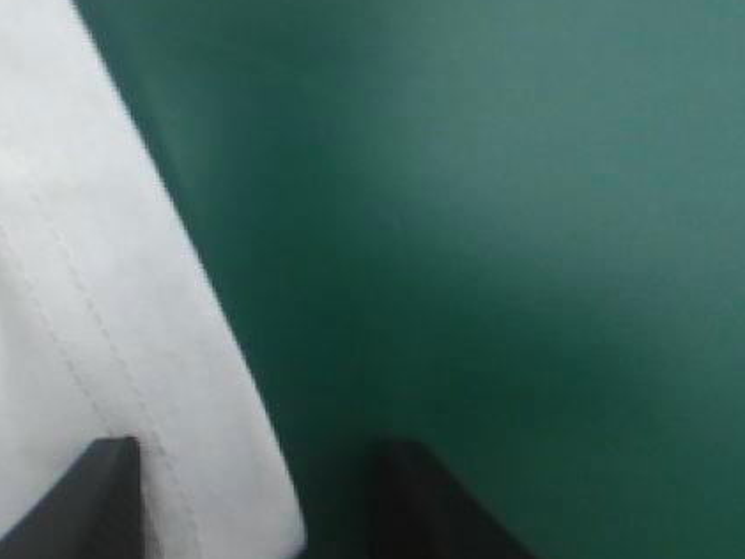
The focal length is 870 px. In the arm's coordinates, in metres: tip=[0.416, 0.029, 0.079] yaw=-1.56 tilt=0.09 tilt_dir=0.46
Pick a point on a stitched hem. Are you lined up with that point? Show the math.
Stitched hem: at (199, 473)
Where the gripper would land: (259, 504)
Offset right in the image ≈ -0.008 m
Offset up in the image ≈ 0.006 m
Image right, in the arm's axes = (cos(yaw), sin(yaw)) = (cos(-1.56), sin(-1.56)) = (0.011, -1.000)
Image up, in the arm's axes = (-sin(yaw), cos(yaw)) = (1.000, 0.011)
Move = offset right × image right + offset up × image up = -0.008 × (0.011, -1.000) + 0.006 × (1.000, 0.011) = (0.006, 0.008) m
New position = tip + move = (0.416, 0.029) + (0.006, 0.008) = (0.422, 0.037) m
Length of the move = √(0.006² + 0.008²) = 0.010 m
Lined up (within 0.02 m)? 0.010 < 0.02, so yes
